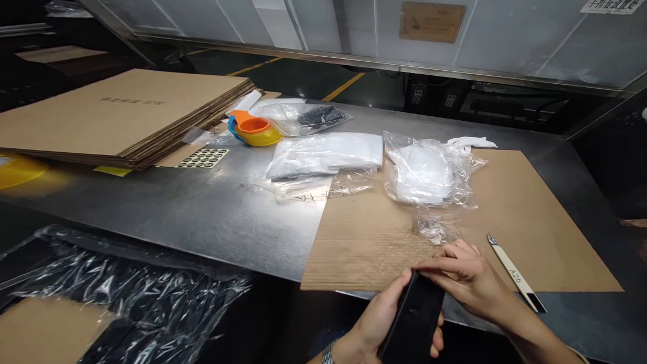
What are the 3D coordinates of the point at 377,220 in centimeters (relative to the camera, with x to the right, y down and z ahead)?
(10.7, 10.5, 35.6)

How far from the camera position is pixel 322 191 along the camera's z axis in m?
0.437

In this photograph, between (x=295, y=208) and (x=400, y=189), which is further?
(x=295, y=208)

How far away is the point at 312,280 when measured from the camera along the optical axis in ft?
1.075

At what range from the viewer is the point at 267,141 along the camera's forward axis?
591 mm

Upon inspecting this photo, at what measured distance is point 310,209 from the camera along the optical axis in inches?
16.73

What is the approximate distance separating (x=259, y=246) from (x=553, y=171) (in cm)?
74.8

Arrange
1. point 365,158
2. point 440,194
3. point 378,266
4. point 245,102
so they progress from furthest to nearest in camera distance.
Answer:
point 245,102 → point 365,158 → point 440,194 → point 378,266

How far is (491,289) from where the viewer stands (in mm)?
138

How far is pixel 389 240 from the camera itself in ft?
1.067

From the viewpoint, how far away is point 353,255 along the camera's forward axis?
1.084ft

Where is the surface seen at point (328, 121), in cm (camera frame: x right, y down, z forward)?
(1.9, -24.7, 58.0)

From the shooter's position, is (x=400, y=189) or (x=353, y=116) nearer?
(x=400, y=189)

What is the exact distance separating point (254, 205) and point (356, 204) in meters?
0.226

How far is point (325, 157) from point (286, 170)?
10.0 centimetres

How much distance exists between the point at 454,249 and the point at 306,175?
0.372 m

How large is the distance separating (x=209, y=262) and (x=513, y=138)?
2.952 ft

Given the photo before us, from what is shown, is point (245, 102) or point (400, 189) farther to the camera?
point (245, 102)

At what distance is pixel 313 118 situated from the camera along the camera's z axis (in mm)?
575

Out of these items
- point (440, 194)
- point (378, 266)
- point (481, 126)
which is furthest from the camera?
point (481, 126)

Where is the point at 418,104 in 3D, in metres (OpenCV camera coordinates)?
(0.428, -0.482, 0.734)

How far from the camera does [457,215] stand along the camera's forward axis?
0.311 metres

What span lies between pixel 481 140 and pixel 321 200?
1.694ft
